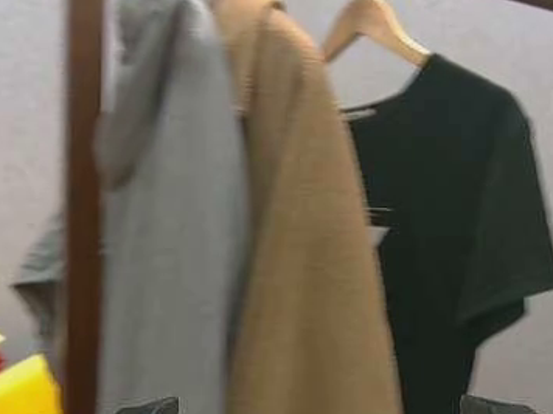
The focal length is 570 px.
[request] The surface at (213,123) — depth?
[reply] about 40.4 centimeters
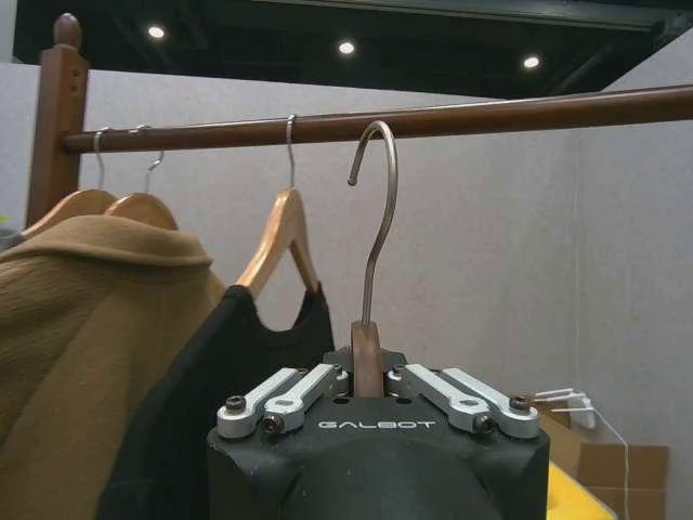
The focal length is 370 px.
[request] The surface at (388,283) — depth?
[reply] about 123.6 centimeters
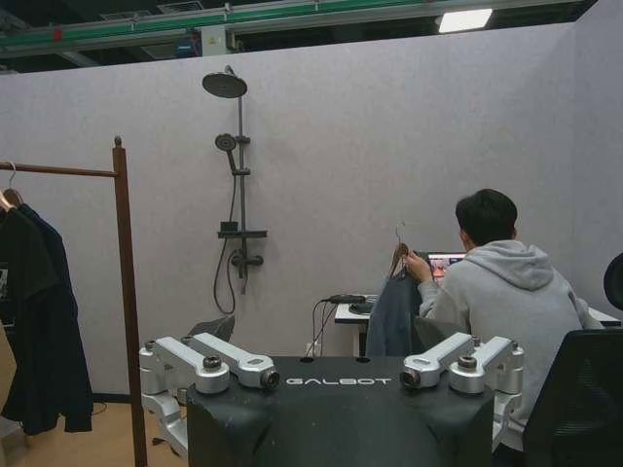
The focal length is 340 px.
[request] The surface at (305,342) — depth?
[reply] about 211.2 centimeters
